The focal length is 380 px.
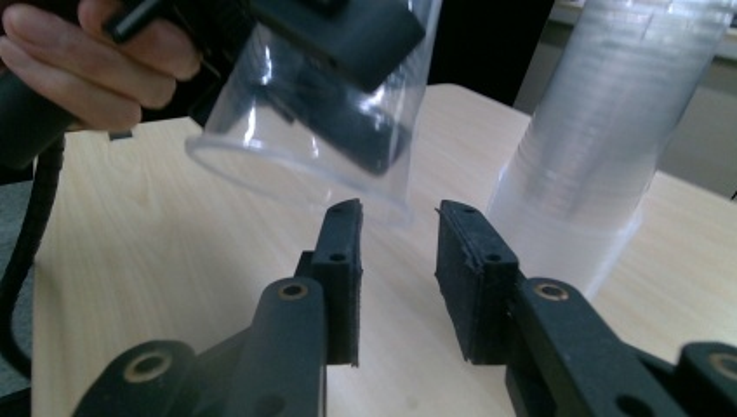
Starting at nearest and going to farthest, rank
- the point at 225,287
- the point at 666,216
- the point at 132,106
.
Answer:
1. the point at 132,106
2. the point at 225,287
3. the point at 666,216

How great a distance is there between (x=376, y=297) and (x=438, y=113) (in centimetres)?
36.9

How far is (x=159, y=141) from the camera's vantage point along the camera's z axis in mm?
394

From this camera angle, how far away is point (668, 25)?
0.134 metres

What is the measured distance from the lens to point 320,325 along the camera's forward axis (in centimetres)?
6.2

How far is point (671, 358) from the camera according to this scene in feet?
0.745

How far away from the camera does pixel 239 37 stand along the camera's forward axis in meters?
0.157

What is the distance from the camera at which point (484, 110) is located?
0.572 metres

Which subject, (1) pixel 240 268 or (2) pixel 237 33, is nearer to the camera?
(2) pixel 237 33

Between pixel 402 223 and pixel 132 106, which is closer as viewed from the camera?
pixel 132 106

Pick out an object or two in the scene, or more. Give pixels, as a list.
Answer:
- cup [305, 141]

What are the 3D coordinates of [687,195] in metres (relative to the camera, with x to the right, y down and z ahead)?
(0.349, -0.015, 0.407)

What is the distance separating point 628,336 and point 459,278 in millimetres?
219

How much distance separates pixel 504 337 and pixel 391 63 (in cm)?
7.0

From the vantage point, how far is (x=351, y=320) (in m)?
0.079

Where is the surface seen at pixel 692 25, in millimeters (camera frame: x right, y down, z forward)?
(115, -65, 133)

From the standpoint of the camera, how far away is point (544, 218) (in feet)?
0.586

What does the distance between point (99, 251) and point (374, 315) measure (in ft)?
0.634
